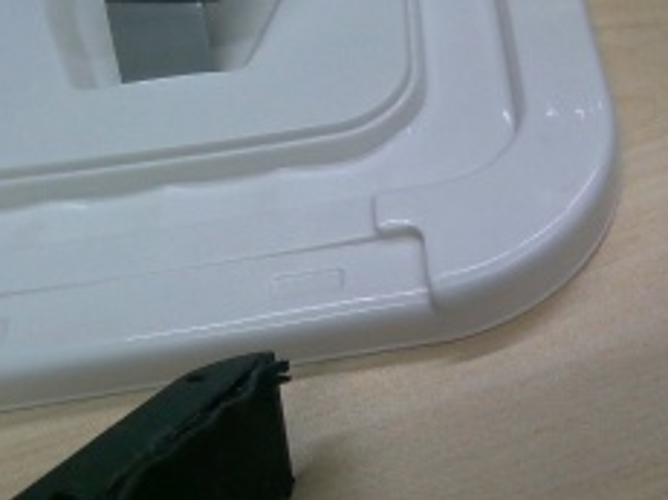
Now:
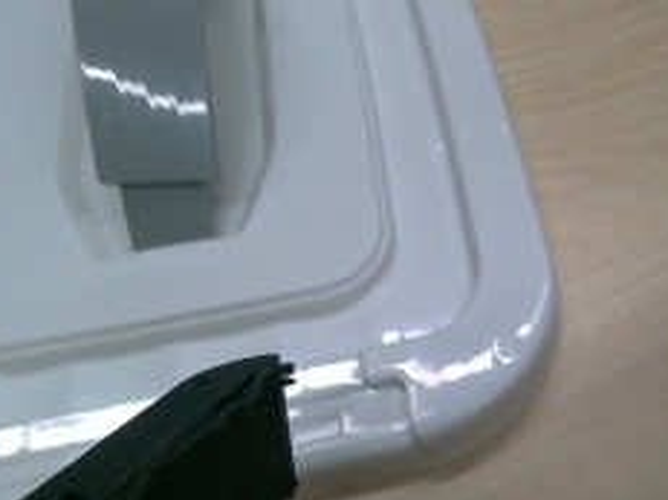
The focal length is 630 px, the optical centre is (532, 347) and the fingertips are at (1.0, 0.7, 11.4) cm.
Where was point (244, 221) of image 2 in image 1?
[251, 54]
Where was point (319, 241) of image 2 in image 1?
[335, 76]
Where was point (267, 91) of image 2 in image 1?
out of view
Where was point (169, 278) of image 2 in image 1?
[160, 111]
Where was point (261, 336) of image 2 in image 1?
[262, 183]
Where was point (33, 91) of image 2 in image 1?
out of view
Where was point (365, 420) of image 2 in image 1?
[373, 278]
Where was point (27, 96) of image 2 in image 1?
out of view
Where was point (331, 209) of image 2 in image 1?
[352, 43]
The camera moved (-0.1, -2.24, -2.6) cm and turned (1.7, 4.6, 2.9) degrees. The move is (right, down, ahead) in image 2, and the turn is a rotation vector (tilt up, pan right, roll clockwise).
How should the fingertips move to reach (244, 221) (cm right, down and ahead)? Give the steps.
Match in image 1: (251, 54)
Lens distortion: small
Without the rotation = (251, 54) rotated by (-1.7, -4.6, -2.9) degrees = (178, 81)
Shift in y = 81 - 221 = -140 px
Pixels from centre = 81 - 347 = -266 px
Depth = (focal length × move down - pixels from centre × move ahead) / shift = (630 × (-2.24) - (-266) × (-2.6)) / (-140) = (-1411.2 - 691.6) / (-140) = -2102.8 / (-140) = 15.0 cm
Right of the camera = (x - centre x) × depth / focal length = (244 - 532) × 15.0 / 630 = -6.9 cm
Down from the camera = (y - centre y) × depth / focal length = (221 - 347) × 15.0 / 630 = -3.0 cm
From the fingertips = (right, down, depth) - fingertips = (-6.9, -3.0, 15.0) - (1.0, 0.7, 11.4) = (-7.9, -3.7, 3.6) cm
If I closed now, would that point be between the fingertips? no
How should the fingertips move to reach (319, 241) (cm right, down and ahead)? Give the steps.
Match in image 1: (335, 76)
Lens distortion: small
Without the rotation = (335, 76) rotated by (-1.7, -4.6, -2.9) degrees = (267, 102)
Shift in y = 102 - 241 = -139 px
Pixels from centre = 102 - 347 = -245 px
Depth = (focal length × move down - pixels from centre × move ahead) / shift = (630 × (-2.24) - (-245) × (-2.6)) / (-139) = (-1411.2 - 637) / (-139) = -2048.2 / (-139) = 14.7 cm
Right of the camera = (x - centre x) × depth / focal length = (319 - 532) × 14.7 / 630 = -5.0 cm
Down from the camera = (y - centre y) × depth / focal length = (241 - 347) × 14.7 / 630 = -2.5 cm
From the fingertips = (right, down, depth) - fingertips = (-5.0, -2.5, 14.7) - (1.0, 0.7, 11.4) = (-6.0, -3.2, 3.3) cm
If I closed now, would that point be between the fingertips? no
